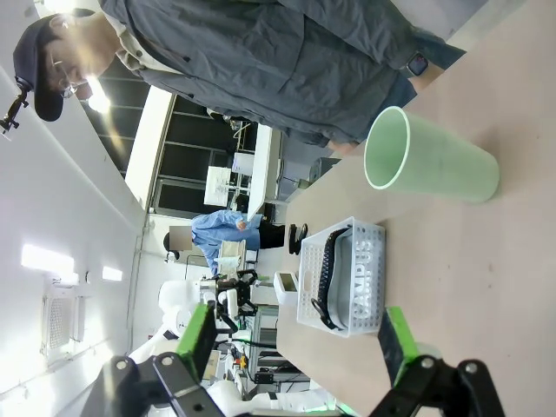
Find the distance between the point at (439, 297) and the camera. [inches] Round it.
17 inches.
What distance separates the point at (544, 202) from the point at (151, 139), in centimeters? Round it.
539 centimeters.
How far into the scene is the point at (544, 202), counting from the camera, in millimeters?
249 millimeters.
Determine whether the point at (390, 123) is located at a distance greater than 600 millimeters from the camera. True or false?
False.
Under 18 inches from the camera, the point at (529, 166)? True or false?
True.
